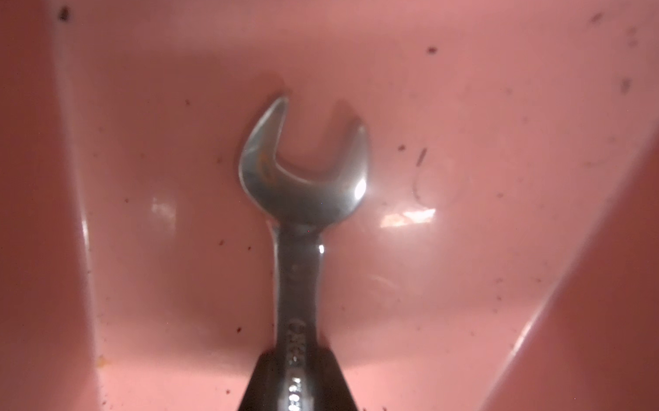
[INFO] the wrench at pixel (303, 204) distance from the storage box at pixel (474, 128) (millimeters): 41
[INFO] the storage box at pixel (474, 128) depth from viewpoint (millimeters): 66
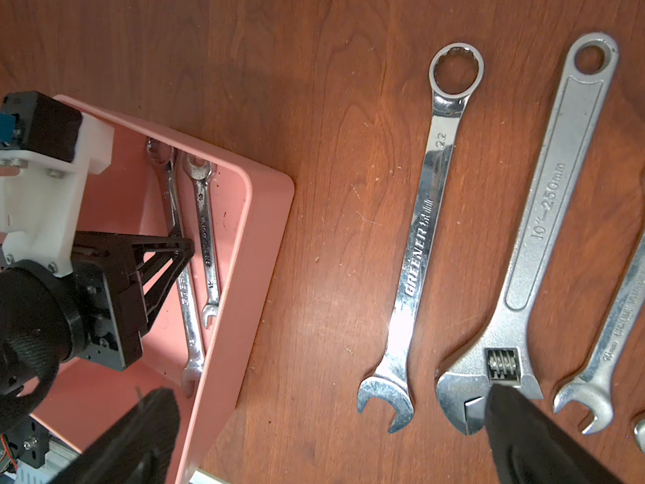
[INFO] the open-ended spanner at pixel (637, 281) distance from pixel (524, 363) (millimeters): 79
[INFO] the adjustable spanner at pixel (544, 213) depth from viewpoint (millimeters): 195
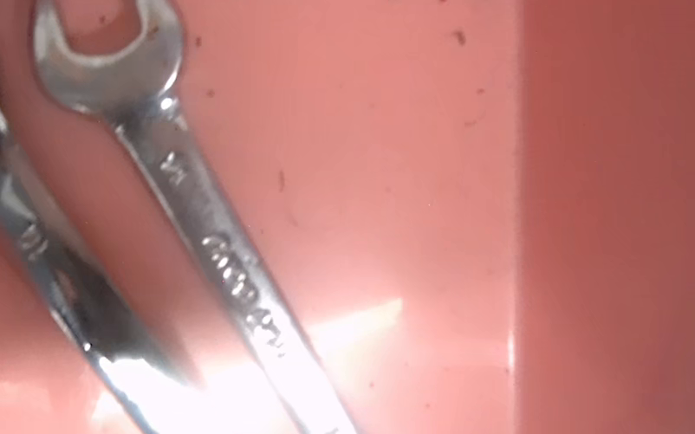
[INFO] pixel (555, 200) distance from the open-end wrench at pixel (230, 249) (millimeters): 67
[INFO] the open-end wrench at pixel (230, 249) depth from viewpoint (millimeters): 121
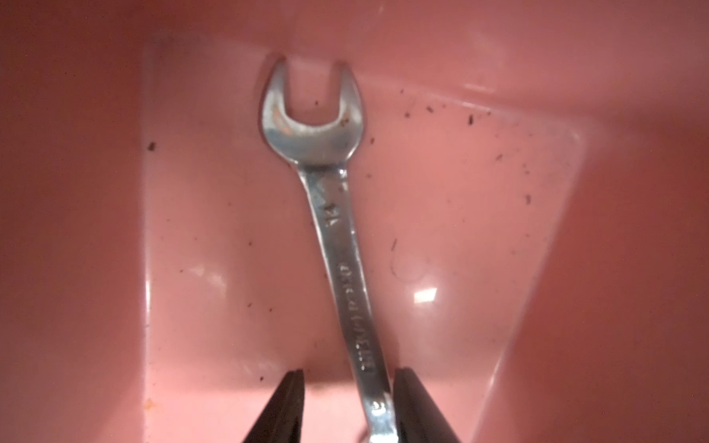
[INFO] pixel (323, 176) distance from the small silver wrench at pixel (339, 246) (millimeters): 21
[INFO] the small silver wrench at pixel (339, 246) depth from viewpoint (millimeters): 84
